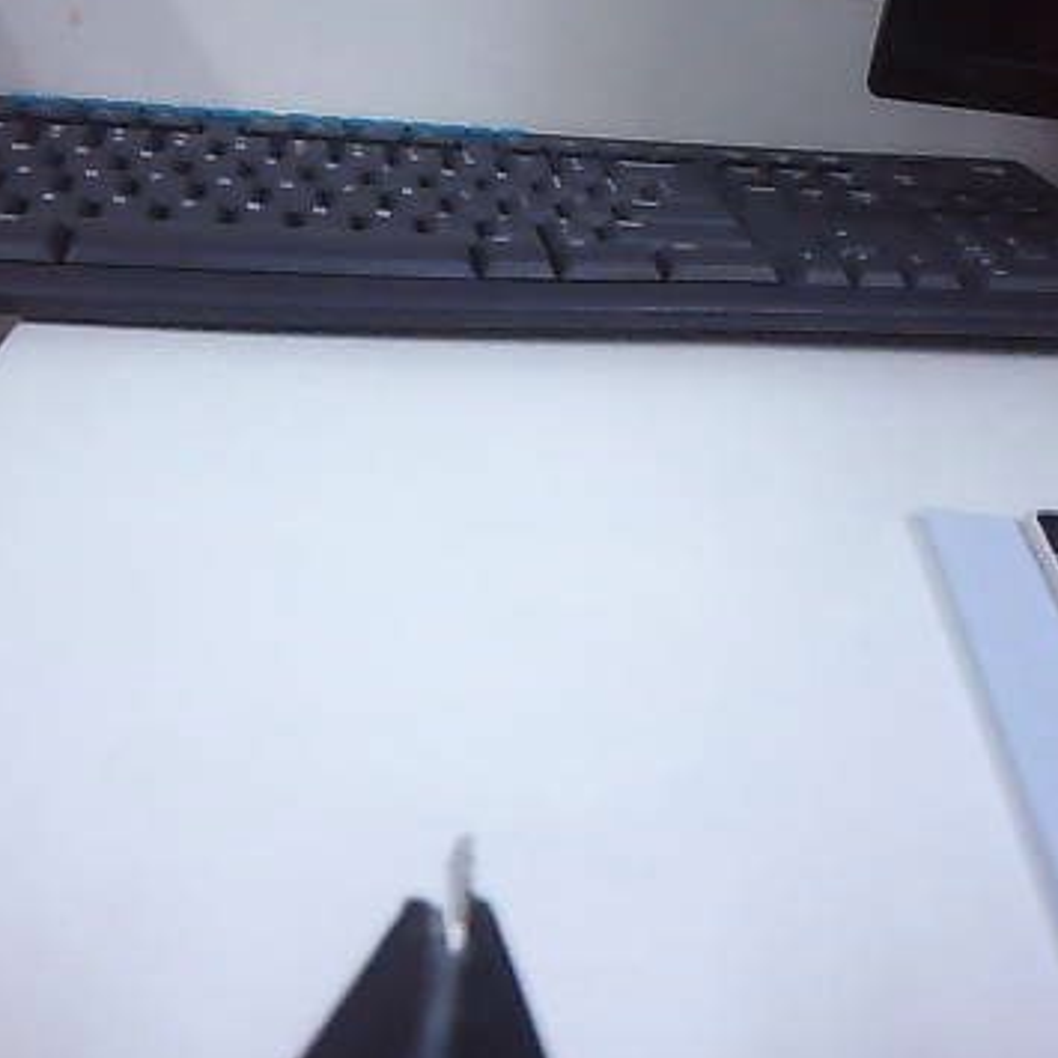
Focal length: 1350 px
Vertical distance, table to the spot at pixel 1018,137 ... 2.8cm
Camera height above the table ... 18.2cm
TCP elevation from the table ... 10.2cm
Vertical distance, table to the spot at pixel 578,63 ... 2.5cm
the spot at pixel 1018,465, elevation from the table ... 0.0cm
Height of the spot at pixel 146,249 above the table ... 2.0cm
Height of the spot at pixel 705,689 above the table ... 0.0cm
